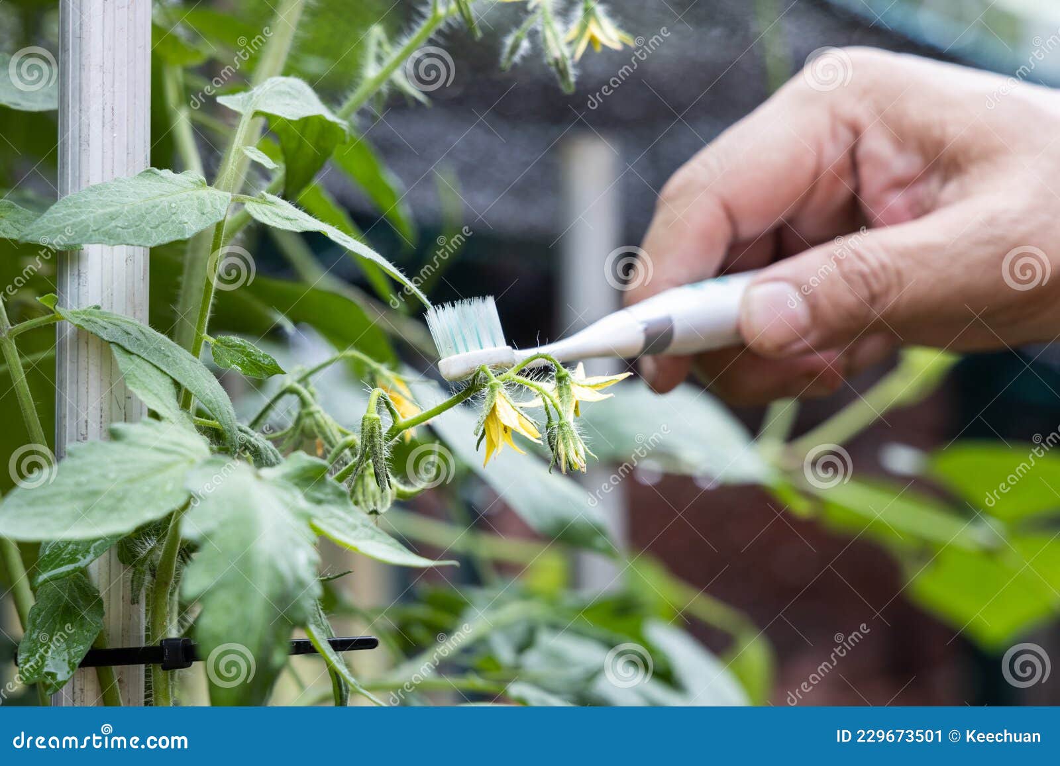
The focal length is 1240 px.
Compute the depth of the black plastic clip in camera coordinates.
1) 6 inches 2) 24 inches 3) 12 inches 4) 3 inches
3

